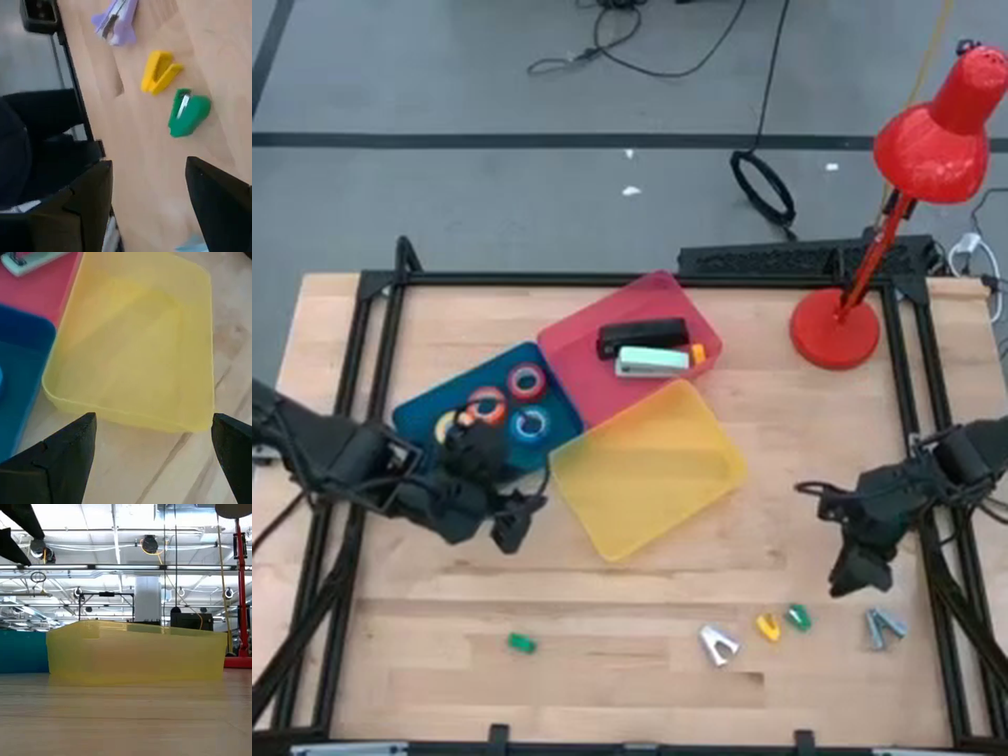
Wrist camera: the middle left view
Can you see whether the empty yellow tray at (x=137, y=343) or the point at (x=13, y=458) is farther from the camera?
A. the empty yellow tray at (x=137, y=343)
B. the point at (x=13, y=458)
A
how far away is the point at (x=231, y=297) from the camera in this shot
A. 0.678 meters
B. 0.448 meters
B
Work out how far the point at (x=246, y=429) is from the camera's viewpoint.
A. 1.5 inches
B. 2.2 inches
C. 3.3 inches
C
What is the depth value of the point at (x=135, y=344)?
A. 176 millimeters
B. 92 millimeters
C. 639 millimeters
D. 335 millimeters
D
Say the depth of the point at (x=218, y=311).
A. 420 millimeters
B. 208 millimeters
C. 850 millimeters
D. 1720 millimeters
A
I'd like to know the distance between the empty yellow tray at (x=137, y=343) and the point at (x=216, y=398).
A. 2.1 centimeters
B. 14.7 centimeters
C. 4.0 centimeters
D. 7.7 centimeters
B
